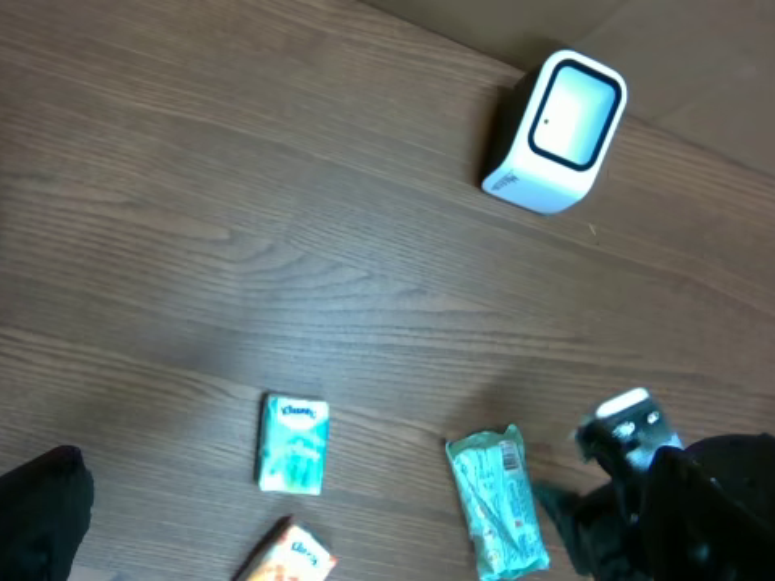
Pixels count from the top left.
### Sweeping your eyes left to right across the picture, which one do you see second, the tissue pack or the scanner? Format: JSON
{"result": "the scanner"}

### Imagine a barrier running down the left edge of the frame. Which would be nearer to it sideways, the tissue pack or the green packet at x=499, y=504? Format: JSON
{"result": "the tissue pack"}

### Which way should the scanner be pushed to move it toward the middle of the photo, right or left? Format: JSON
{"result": "left"}

